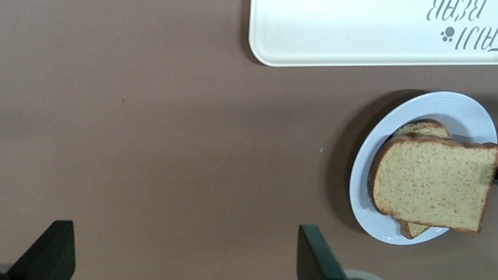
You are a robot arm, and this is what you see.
In the camera view, is neither 'the gripper is right of the slice near (430, 180)' nor 'the slice near (430, 180) is left of the gripper' false?

No.

From the wrist camera's view, if the gripper slides right, is it moving away from or toward the slice near (430, 180)?

Toward.

